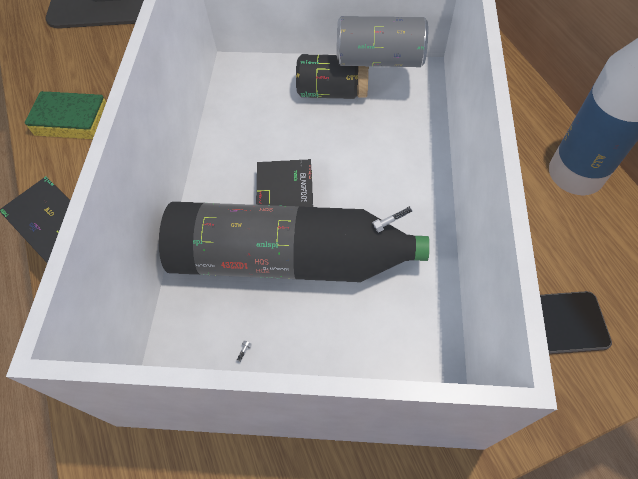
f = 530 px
measured depth of the jar near <329, 78> - 75.3 centimeters
measured depth of the box near <284, 183> - 69.8 centimeters
measured depth of the sponge near <65, 114> - 77.3 centimeters
measured depth of pixel <111, 431> - 58.9 centimeters
measured depth of pixel <243, 109> - 80.0 centimeters
measured depth of pixel <402, 127> - 77.2 centimeters
nearest pick (pixel <317, 126>, pixel <203, 347>) - pixel <203, 347>
pixel <146, 266> depth - 61.5 centimeters
